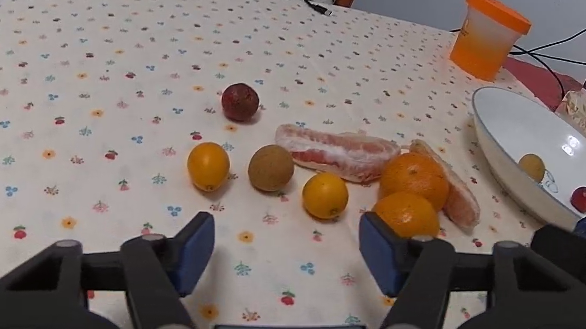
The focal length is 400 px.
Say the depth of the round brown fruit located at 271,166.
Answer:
21.2 cm
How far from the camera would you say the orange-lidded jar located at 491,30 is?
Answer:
46.4 cm
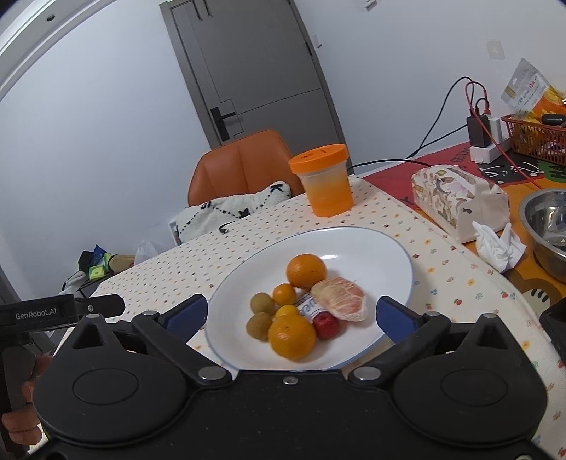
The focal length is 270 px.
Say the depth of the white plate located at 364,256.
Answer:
27.6 cm
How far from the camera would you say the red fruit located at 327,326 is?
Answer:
20.8 cm
